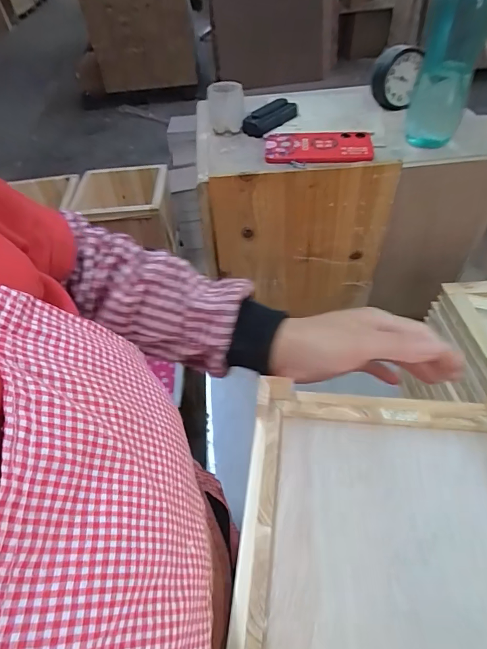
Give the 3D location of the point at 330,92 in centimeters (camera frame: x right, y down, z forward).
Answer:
(17.8, -47.6, 79.2)

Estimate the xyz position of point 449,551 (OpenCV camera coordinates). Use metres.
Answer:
(0.136, 0.149, 0.254)

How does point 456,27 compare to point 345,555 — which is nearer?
point 345,555

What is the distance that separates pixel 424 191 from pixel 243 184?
0.28 m

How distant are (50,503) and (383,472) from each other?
0.24 metres

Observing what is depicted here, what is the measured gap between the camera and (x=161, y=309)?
32.9 centimetres

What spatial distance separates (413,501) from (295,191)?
44.8 cm

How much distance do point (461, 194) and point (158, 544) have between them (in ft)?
2.10

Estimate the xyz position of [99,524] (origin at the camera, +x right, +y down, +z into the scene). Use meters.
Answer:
(-0.054, 0.075, 0.145)

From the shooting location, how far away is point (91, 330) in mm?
205

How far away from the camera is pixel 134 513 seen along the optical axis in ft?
0.52

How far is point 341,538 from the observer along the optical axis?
10.36 inches

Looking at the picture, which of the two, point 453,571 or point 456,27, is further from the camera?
point 456,27

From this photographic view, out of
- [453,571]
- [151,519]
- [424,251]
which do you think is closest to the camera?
[151,519]

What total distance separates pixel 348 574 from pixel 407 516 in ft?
0.19

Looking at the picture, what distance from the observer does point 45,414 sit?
0.480 ft

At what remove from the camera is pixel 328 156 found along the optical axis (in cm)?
59.0

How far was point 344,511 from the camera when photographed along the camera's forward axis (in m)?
0.27

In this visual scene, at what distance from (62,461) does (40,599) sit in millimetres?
42

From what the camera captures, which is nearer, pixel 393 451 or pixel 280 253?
pixel 393 451

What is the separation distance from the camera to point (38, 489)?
134mm

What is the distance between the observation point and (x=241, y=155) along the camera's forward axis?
2.054 ft

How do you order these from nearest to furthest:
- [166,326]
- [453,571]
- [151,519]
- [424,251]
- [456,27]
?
[151,519] < [453,571] < [166,326] < [456,27] < [424,251]
